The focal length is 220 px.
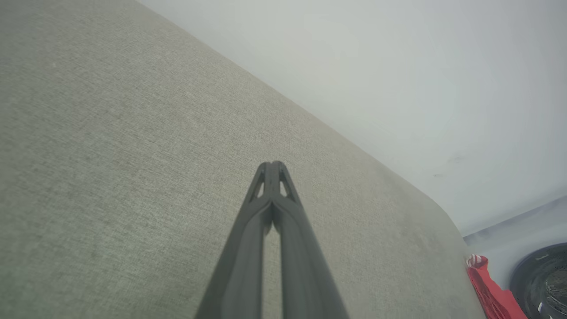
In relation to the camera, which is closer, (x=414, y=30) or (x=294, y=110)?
(x=294, y=110)

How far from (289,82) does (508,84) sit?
62.5 centimetres

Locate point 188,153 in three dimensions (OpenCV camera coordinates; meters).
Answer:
(-0.092, 0.001, 0.215)

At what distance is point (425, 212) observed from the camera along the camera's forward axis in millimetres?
491

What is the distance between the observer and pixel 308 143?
366mm

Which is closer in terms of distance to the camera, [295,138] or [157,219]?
[157,219]

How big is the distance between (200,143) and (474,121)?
82.0cm

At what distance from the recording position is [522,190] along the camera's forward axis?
0.827 meters

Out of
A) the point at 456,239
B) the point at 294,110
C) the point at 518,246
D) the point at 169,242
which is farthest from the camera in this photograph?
the point at 518,246

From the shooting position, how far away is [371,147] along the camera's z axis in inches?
29.86

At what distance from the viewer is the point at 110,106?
0.654ft

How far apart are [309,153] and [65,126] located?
282 mm

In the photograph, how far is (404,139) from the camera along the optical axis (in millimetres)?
726

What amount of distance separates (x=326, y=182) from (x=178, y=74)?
253 mm

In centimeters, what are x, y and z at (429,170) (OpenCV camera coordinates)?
(55.3, 7.0, 80.3)

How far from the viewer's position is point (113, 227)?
14.7 cm

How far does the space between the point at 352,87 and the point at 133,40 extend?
53.3 centimetres

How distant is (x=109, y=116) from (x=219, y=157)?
0.345 feet

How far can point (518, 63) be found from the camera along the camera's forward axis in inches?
21.47

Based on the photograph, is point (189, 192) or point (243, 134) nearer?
point (189, 192)

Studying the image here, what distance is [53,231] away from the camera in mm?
127

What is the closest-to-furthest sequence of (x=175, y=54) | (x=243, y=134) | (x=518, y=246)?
(x=243, y=134), (x=175, y=54), (x=518, y=246)

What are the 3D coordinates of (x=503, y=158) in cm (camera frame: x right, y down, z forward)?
(79.3, 2.4, 73.8)
